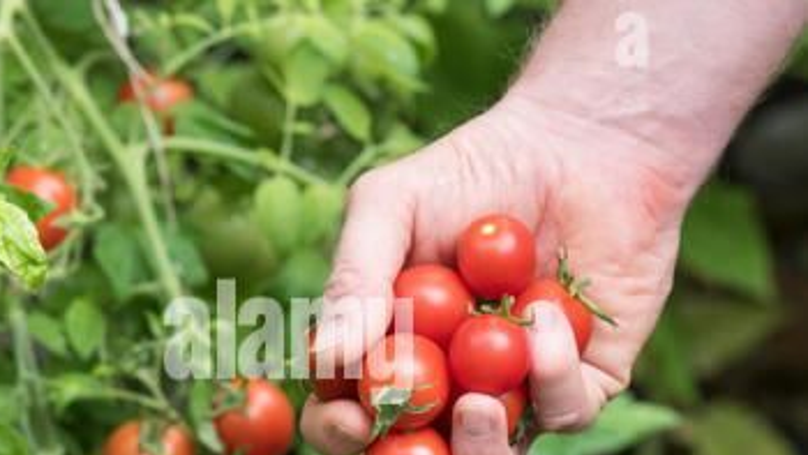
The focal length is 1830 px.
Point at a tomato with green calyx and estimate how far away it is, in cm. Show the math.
Location: (564, 301)
Endpoints: (532, 282), (615, 324)
Size in the image = √((615 - 532)² + (324 - 282)²) = 93 px
True size ≈ 2.8 cm
Distance from the camera = focal length · true size / size in the image = 1830 · 2.8 / 93 = 55.1 cm
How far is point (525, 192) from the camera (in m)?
0.599
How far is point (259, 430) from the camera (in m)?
0.614
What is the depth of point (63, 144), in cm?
65.2
